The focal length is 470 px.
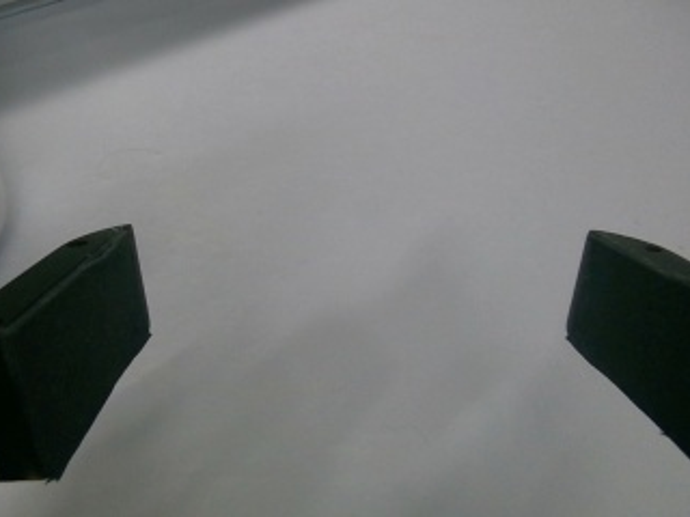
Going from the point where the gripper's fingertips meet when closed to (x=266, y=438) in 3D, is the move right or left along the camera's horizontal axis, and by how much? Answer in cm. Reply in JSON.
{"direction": "left", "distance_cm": 2.5}

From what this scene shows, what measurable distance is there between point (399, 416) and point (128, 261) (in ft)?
0.26

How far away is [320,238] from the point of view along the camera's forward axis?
5.70 inches

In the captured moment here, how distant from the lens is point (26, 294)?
65 millimetres

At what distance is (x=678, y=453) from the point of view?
133 mm

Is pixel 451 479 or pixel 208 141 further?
pixel 208 141

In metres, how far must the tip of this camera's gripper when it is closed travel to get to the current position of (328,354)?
0.03

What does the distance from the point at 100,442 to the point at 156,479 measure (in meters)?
0.02

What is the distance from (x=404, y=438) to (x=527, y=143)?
0.12m

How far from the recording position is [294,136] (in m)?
0.16

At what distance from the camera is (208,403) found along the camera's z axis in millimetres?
116

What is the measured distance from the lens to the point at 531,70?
0.20m

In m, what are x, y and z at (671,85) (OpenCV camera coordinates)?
(0.147, -0.078, 0.216)

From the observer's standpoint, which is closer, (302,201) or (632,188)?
(302,201)

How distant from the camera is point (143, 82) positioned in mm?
161

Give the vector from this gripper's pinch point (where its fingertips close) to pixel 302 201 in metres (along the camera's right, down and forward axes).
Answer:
(-0.019, -0.020, 0.038)

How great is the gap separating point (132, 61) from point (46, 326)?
13.5cm

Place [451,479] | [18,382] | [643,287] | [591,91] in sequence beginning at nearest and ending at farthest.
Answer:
[18,382] → [643,287] → [451,479] → [591,91]

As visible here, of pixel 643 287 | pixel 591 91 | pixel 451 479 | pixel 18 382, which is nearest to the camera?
pixel 18 382

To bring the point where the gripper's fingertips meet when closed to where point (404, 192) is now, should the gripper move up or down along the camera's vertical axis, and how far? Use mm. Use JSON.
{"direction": "up", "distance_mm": 24}

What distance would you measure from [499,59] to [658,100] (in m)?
0.07

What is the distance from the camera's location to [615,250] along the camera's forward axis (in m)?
0.08

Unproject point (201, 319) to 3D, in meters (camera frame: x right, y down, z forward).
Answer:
(-0.039, 0.017, 0.126)

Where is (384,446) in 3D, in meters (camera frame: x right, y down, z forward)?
(0.010, 0.048, 0.119)

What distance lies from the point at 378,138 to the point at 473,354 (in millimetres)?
81

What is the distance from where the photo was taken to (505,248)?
155 millimetres

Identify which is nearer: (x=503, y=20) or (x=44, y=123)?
(x=44, y=123)
